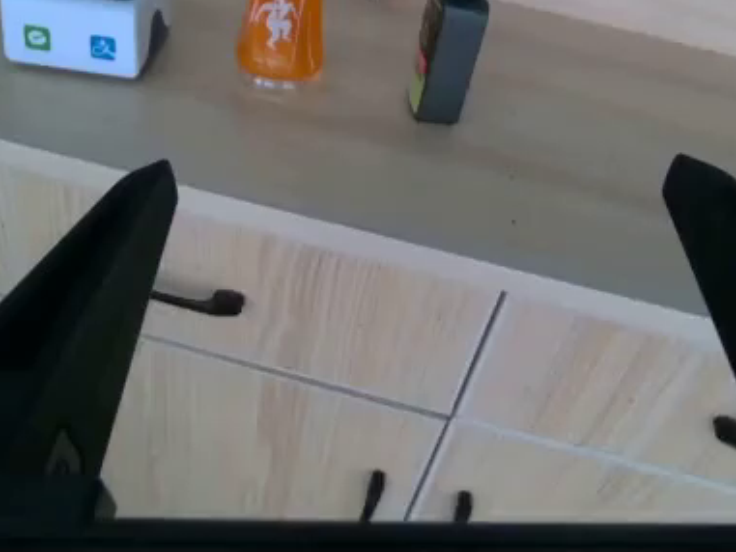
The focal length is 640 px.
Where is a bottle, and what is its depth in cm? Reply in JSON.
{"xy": [454, 12], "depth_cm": 44.6}
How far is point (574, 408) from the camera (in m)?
0.454
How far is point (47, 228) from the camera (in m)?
0.421
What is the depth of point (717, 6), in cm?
71.5
